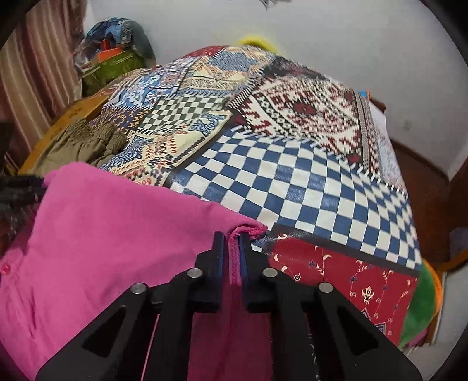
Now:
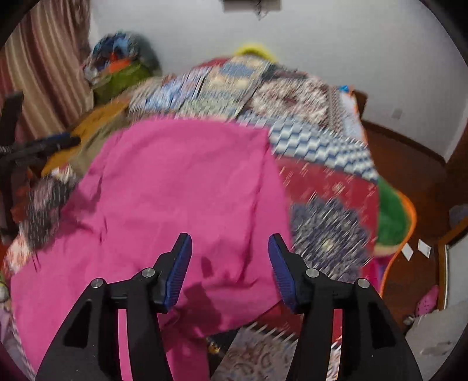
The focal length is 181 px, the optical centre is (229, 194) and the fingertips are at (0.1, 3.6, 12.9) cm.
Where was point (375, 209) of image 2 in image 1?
[404, 313]
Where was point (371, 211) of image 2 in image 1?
[400, 317]
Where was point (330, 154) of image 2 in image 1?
[370, 226]
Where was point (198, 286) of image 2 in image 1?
out of view
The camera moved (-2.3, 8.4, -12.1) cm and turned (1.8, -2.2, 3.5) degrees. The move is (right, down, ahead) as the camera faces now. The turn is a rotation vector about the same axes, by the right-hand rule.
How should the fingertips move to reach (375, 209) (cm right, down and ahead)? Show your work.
In image 1: (404, 313)
Lens distortion: too large to triangulate
Depth ≈ 19.5 cm
Right of the camera ≈ 20.9 cm
Down from the camera ≈ 2.3 cm
From the fingertips = (right, down, depth) − fingertips = (20.9, 2.3, 19.5) − (0.1, 3.6, 12.9) = (20.8, -1.3, 6.6) cm
Between the fingers? no
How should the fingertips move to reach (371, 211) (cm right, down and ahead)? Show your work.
In image 1: (400, 317)
Lens distortion: too large to triangulate
Depth ≈ 19.5 cm
Right of the camera ≈ 20.1 cm
Down from the camera ≈ 2.4 cm
From the fingertips = (right, down, depth) − fingertips = (20.1, 2.4, 19.5) − (0.1, 3.6, 12.9) = (20.0, -1.2, 6.6) cm
Between the fingers? no
